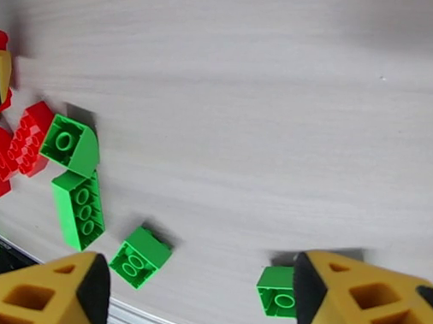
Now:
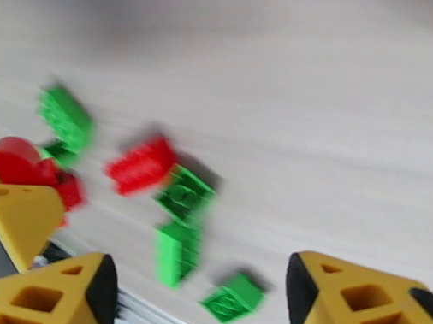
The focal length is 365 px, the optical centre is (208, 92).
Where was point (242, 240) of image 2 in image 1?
[136, 189]
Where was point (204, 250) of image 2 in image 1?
[106, 206]
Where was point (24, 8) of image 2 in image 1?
out of view
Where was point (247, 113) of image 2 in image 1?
[116, 43]
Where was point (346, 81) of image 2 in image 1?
out of view
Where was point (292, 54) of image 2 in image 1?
out of view
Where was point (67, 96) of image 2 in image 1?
out of view
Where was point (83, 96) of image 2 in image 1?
out of view
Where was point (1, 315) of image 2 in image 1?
on the gripper
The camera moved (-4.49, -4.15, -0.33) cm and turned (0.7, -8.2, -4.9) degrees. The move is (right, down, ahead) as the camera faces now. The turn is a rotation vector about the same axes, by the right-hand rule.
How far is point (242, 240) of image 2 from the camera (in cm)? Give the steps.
Same point in image 1: (136, 189)
Lens distortion: too large to triangulate
Estimated depth ≈ 24.8 cm
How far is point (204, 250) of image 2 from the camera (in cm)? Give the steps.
Same point in image 1: (106, 206)
Lens distortion: too large to triangulate
Estimated depth ≈ 27.5 cm
